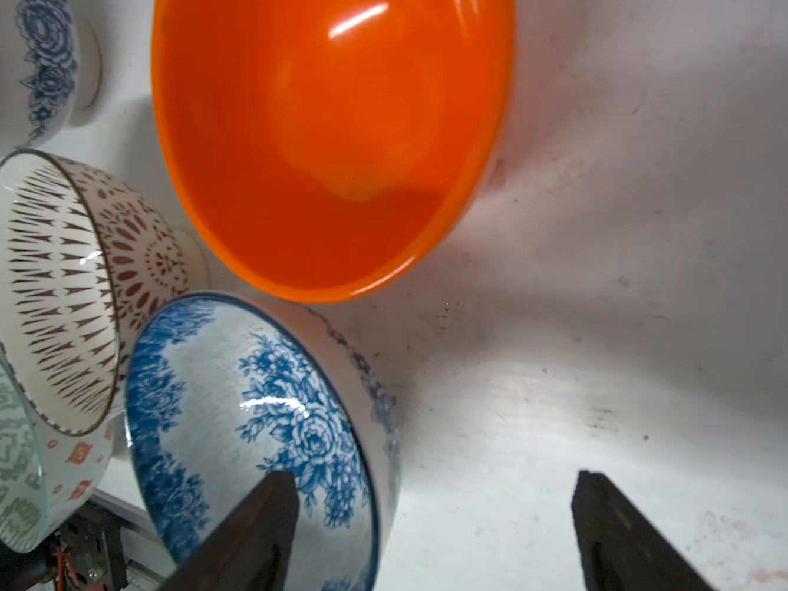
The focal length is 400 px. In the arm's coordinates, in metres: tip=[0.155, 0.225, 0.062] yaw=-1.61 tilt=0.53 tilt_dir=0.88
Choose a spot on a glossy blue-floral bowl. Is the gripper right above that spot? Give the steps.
Glossy blue-floral bowl: at (253, 393)
Going straight down, the gripper lands at: (495, 391)
Error right in the picture ≈ -0.106 m
Error up in the picture ≈ -0.015 m
Picture right, in the arm's axes = (cos(yaw), sin(yaw)) = (cos(-1.61), sin(-1.61)) = (-0.039, -0.999)
Picture up, in the arm's axes = (-sin(yaw), cos(yaw)) = (0.999, -0.039)
Move = error right × picture right + error up × picture up = -0.106 × (-0.039, -0.999) + (-0.015) × (0.999, -0.039) = (-0.011, 0.106) m
New position = tip + move = (0.155, 0.225) + (-0.011, 0.106) = (0.144, 0.331) m
Length of the move = √((-0.011)² + 0.106²) = 0.107 m
Lined up (within 0.02 m)? 0.107 ≥ 0.02, so no
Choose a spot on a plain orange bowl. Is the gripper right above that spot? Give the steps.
Plain orange bowl: at (336, 30)
Going straight down, the gripper lands at: (495, 391)
Error right in the picture ≈ -0.053 m
Error up in the picture ≈ 0.118 m
Picture right, in the arm's axes = (cos(yaw), sin(yaw)) = (cos(-1.61), sin(-1.61)) = (-0.039, -0.999)
Picture up, in the arm's axes = (-sin(yaw), cos(yaw)) = (0.999, -0.039)
Move = error right × picture right + error up × picture up = -0.053 × (-0.039, -0.999) + 0.118 × (0.999, -0.039) = (0.120, 0.048) m
New position = tip + move = (0.155, 0.225) + (0.120, 0.048) = (0.275, 0.273) m
Length of the move = √(0.120² + 0.048²) = 0.129 m
Lined up (within 0.02 m)? 0.129 ≥ 0.02, so no
